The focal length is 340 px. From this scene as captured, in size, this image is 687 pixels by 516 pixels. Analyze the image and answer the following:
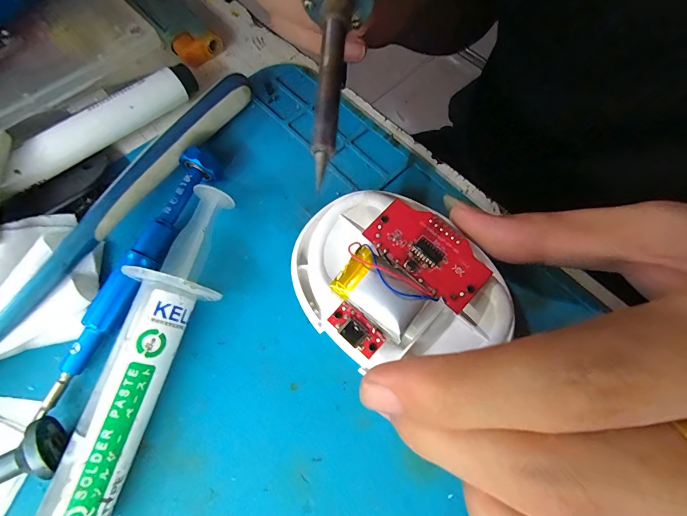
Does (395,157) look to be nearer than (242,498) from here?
No

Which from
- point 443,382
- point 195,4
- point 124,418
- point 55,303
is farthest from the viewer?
point 195,4

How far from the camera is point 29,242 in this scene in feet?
0.416

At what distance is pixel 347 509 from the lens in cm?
10.6

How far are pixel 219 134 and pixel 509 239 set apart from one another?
13.2 cm

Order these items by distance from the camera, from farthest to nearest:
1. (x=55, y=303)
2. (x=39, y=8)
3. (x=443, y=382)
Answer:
(x=39, y=8) → (x=55, y=303) → (x=443, y=382)

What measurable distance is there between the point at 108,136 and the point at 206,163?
0.168 feet

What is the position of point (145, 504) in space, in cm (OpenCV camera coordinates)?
(-6.2, 7.7, 10.6)

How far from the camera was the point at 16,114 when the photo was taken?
5.11 inches

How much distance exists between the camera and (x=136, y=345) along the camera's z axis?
0.104 m

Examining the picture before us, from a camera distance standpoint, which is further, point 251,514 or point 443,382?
point 251,514

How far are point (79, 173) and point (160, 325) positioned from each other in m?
0.090

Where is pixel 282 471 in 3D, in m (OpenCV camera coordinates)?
(-0.020, 0.069, 0.109)

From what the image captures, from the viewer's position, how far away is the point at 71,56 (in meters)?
0.145

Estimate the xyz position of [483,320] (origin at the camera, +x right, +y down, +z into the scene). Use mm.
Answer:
(48, 22, 117)

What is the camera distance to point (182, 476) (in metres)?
0.109

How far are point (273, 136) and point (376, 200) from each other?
64 millimetres

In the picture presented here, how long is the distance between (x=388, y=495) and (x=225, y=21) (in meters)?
0.239

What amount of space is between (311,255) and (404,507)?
8.9 cm

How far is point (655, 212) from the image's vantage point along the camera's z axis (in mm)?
105

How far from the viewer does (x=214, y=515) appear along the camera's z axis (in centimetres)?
10.4

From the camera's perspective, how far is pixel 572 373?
6.2 centimetres
